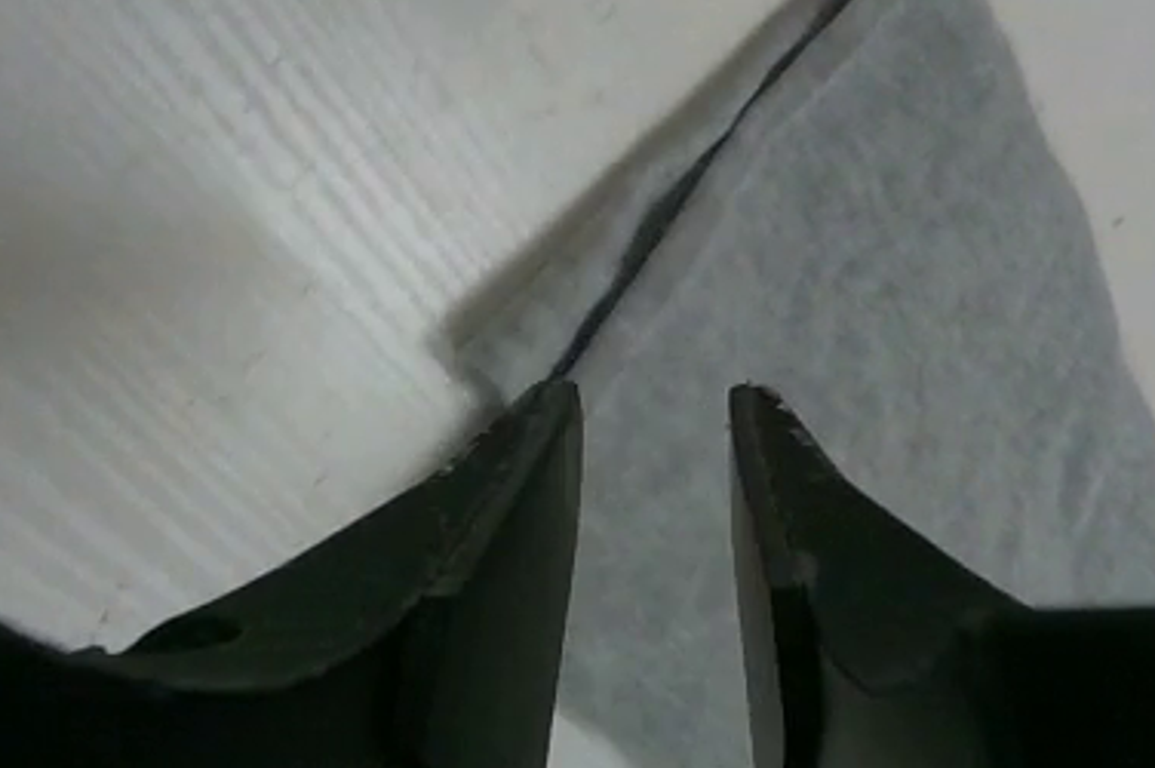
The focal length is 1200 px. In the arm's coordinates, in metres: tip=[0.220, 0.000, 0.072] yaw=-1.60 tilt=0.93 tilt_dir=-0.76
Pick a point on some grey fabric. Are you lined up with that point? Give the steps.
Grey fabric: at (855, 231)
Going straight down, the gripper lands at: (392, 307)
Offset right in the image: about 0.112 m
Offset up in the image: about -0.003 m
Image right, in the arm's axes = (cos(yaw), sin(yaw)) = (cos(-1.60), sin(-1.60)) = (-0.029, -1.000)
Image up, in the arm's axes = (-sin(yaw), cos(yaw)) = (1.000, -0.029)
Move = offset right * image right + offset up * image up = 0.112 * (-0.029, -1.000) + (-0.003) * (1.000, -0.029) = (-0.006, -0.112) m
Target = tip + move = (0.220, 0.000) + (-0.006, -0.112) = (0.214, -0.112) m
Distance to move = sqrt((-0.006)^2 + (-0.112)^2) = 0.112 m
Lined up (within 0.02 m)? 0.112 >= 0.02, so no
